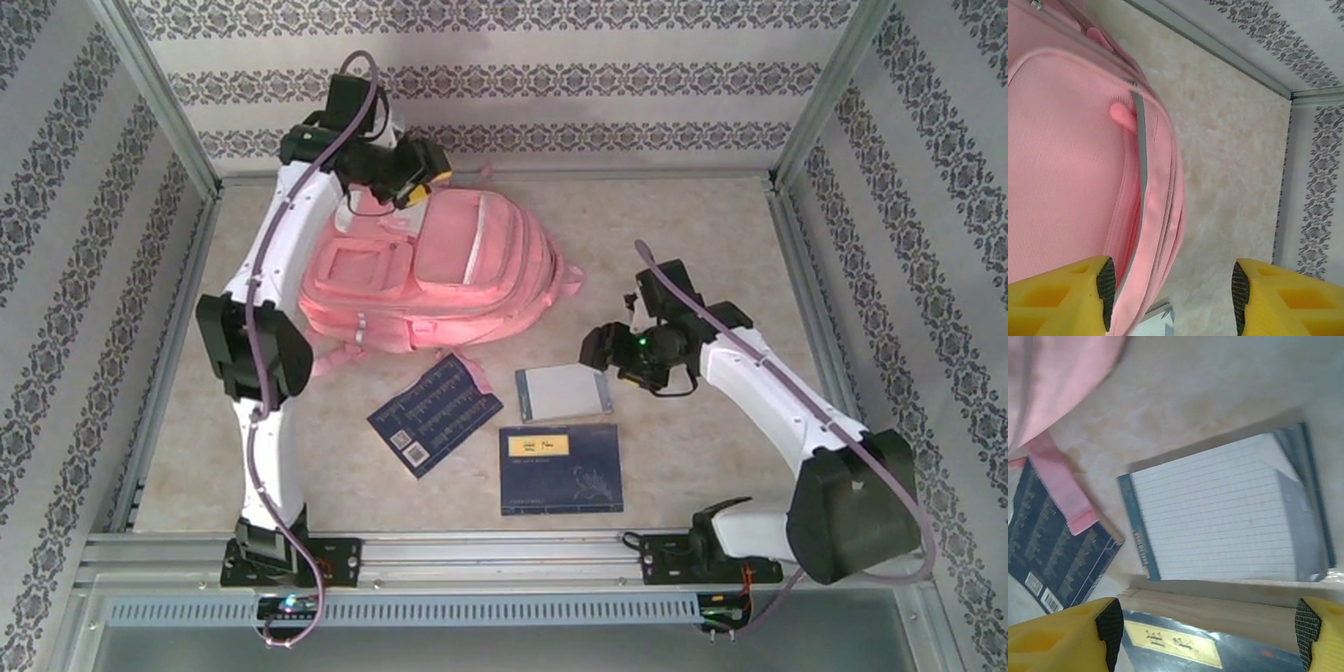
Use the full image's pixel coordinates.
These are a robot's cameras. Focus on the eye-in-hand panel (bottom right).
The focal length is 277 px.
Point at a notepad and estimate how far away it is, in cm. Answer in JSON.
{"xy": [1221, 511], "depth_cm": 19.0}
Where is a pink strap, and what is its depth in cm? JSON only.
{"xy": [1060, 483], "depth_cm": 26.1}
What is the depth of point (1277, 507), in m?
0.17
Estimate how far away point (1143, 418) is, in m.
0.21
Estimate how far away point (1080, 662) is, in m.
0.07
